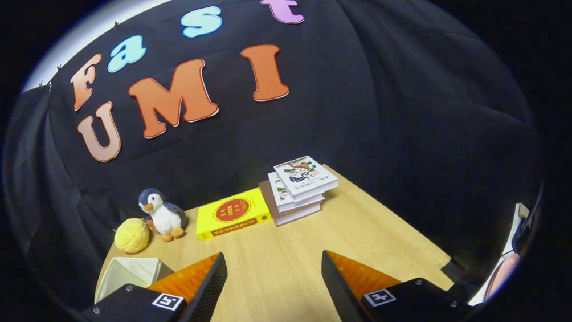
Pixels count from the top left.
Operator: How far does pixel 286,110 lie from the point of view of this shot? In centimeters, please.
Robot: 78.4 centimeters
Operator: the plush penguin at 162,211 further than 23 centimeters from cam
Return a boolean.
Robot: True
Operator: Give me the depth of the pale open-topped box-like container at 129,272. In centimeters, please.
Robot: 25.3 centimeters
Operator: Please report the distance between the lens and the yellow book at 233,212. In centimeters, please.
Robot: 59.1 centimeters
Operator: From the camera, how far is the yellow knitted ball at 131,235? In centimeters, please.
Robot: 44.7 centimeters
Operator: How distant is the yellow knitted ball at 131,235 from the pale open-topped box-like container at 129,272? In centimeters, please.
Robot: 25.2 centimeters
